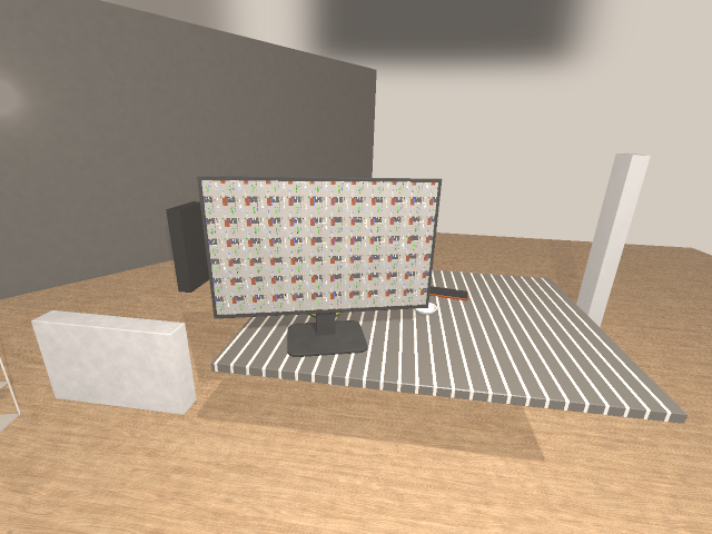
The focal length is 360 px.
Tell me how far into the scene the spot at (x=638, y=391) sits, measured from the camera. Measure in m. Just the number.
0.864
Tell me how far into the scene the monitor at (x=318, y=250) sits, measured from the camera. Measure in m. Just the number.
0.946
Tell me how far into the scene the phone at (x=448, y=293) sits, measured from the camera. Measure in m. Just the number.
1.358
